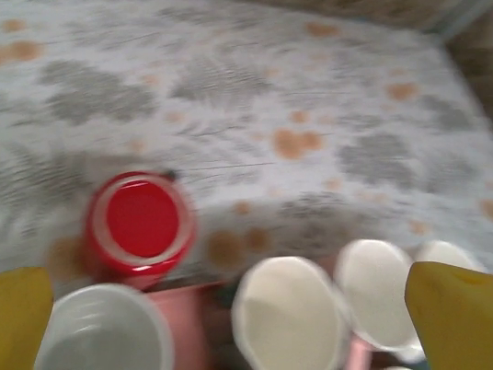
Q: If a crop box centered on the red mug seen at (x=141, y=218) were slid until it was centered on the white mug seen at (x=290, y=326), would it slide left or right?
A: Right
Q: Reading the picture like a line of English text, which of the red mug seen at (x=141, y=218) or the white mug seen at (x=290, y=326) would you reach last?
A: The white mug
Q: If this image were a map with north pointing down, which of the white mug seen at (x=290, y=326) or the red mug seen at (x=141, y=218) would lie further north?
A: The white mug
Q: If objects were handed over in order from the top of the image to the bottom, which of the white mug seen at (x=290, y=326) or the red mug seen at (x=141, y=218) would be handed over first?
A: The red mug
